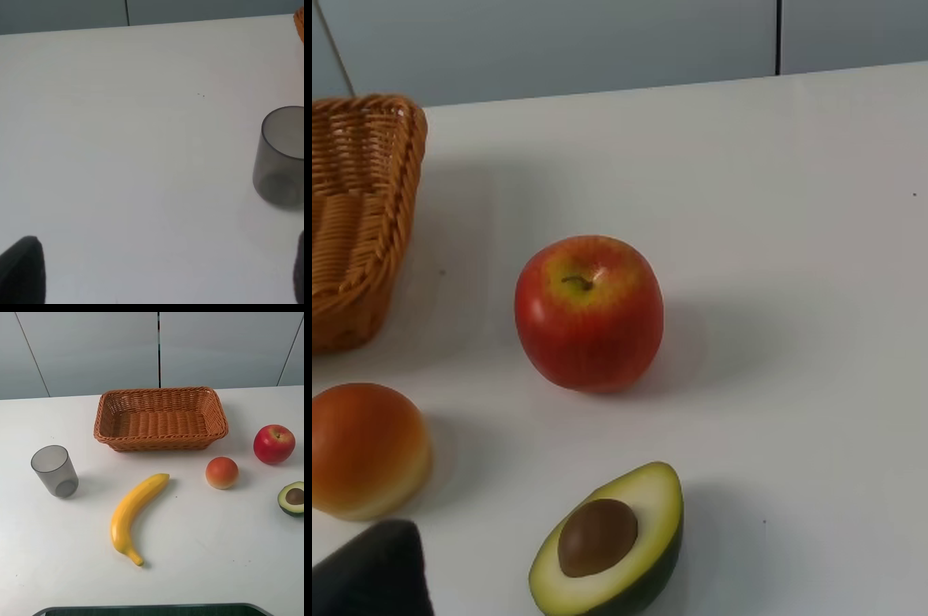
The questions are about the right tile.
Check the distance from my fingertips to the red apple located at [588, 311]. (in m)

About 0.306 m.

How much lateral travel brings the tool tip in line with the round orange-pink fruit located at [353, 451]? (in m)

Left 0.173 m.

Approach-axis distance from fingertips to the round orange-pink fruit located at [353, 451], please. (in m)

About 0.238 m.

